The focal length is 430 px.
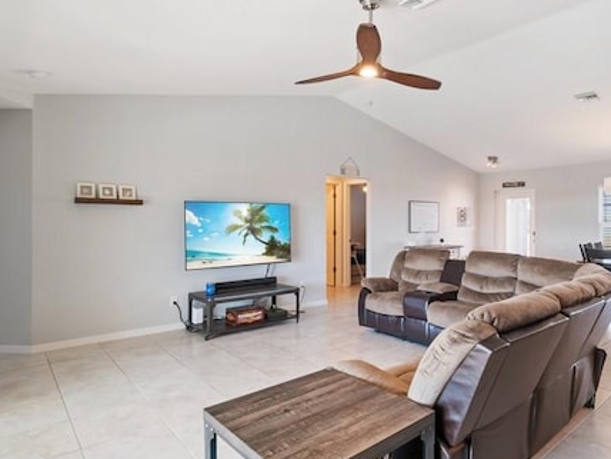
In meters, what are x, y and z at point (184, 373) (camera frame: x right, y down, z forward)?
(-1.01, 1.24, 3.96)

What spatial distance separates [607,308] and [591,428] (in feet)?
2.64

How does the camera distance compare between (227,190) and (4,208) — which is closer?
(4,208)

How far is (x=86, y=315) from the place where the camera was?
16.3 ft

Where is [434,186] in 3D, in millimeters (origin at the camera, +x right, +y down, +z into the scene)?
(2580, -853, 8182)

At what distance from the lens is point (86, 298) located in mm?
4955

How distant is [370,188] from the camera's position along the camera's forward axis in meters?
7.23

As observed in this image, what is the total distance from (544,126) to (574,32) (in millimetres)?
2708

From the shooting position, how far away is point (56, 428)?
10.1 ft

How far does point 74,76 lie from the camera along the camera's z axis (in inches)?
162

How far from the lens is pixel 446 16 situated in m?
3.25

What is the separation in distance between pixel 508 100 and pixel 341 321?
12.3 feet

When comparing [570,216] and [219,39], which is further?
[570,216]

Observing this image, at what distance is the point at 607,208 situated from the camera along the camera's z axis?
23.7 feet

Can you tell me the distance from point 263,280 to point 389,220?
275 cm

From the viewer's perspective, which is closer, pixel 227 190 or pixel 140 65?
pixel 140 65

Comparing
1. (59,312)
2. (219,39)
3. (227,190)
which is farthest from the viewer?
(227,190)

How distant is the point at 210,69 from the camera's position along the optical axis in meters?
4.26

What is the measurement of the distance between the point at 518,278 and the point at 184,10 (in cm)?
373

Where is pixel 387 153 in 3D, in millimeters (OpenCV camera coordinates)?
(1471, -1340, 7366)

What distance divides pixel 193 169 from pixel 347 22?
2.94 meters

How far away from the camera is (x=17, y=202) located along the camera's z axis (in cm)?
469

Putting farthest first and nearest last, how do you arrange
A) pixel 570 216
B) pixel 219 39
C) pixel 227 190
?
pixel 570 216
pixel 227 190
pixel 219 39
